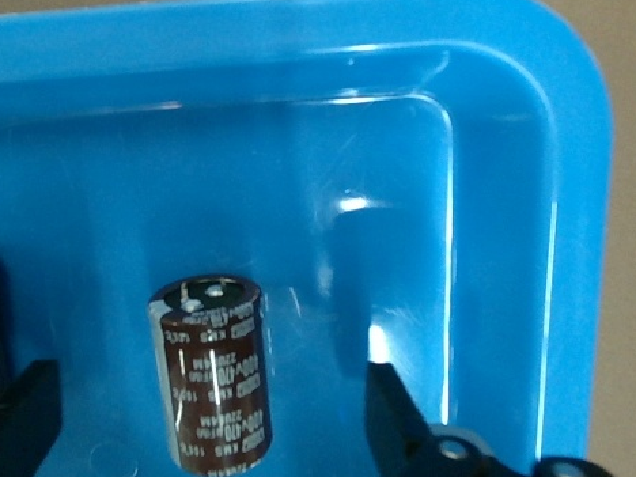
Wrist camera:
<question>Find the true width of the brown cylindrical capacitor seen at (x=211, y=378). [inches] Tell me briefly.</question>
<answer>Just about 1.0in.</answer>
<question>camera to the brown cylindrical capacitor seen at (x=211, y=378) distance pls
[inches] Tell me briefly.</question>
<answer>It's 5.1in away.</answer>
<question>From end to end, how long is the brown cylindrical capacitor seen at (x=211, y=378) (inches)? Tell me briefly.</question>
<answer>Looks like 2.1in.</answer>
